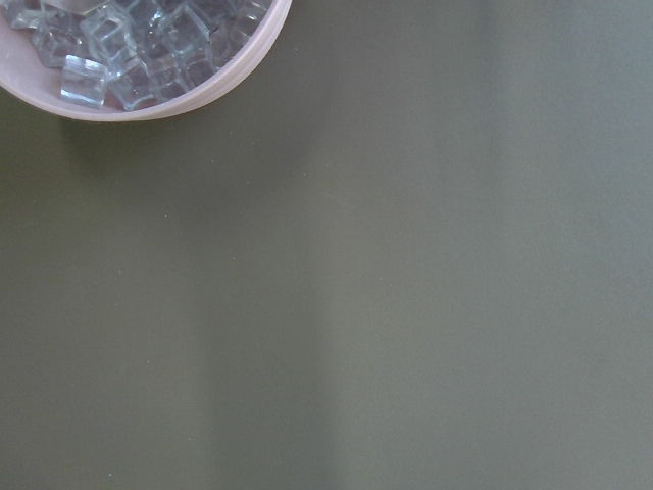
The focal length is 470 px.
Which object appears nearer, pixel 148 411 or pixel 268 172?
pixel 268 172

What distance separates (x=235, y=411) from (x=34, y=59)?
26.3 centimetres

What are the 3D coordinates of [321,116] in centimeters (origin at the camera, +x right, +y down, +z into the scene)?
(-0.4, -8.5, 31.6)

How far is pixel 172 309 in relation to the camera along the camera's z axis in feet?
1.115

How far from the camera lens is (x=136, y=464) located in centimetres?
35.3

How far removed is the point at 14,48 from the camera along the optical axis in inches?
10.92

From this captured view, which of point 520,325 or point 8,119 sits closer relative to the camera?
point 520,325

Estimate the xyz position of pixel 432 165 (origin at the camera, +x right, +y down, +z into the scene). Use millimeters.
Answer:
(68, -51, 309)

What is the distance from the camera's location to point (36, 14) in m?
0.279

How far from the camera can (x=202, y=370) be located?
13.41 inches

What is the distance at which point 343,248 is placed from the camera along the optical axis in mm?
321

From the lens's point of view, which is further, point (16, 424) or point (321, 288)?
point (16, 424)

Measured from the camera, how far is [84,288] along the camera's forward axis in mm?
347

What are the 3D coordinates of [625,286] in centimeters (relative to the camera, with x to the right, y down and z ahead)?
(19.0, 2.7, 29.9)

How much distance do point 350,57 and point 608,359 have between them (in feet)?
0.847

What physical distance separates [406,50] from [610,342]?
0.230 meters

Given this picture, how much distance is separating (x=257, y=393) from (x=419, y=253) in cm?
15.2

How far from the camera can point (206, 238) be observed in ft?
1.091

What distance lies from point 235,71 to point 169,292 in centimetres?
17.0

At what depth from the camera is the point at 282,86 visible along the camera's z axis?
12.48 inches

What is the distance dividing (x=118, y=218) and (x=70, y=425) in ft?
0.535
